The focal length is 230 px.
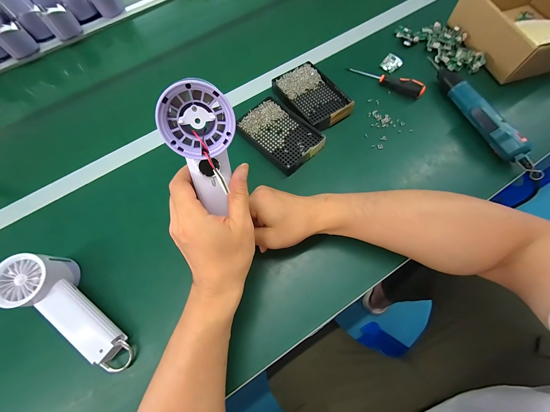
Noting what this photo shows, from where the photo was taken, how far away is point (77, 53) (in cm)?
62.5

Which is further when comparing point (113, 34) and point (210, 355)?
point (113, 34)

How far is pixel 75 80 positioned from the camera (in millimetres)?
710

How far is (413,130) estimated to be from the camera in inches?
15.90

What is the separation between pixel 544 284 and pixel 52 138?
3.958 ft

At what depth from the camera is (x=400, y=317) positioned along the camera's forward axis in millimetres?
846

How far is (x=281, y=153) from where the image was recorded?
38.8 cm

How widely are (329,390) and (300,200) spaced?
0.332 meters

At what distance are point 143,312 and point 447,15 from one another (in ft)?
2.623

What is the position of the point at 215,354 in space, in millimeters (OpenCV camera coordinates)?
(-60, 149, 232)

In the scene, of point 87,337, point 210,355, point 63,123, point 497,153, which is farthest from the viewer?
point 63,123

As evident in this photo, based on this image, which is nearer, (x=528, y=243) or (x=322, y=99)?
(x=528, y=243)

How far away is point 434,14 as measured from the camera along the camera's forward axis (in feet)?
1.580

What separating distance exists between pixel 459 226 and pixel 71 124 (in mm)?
1094

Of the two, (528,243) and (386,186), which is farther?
(386,186)

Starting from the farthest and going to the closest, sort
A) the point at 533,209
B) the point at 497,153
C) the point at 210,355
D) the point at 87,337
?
the point at 533,209
the point at 497,153
the point at 87,337
the point at 210,355

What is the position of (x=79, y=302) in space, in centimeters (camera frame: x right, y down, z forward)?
(-25.0, 12.4, 29.5)

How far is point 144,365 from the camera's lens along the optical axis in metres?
0.298

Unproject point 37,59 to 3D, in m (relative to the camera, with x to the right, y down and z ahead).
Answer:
(-0.592, -0.365, 0.575)

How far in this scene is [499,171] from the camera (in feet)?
1.233

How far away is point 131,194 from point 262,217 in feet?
1.026

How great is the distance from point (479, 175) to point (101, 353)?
59.7 cm

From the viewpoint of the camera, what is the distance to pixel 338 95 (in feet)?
1.391
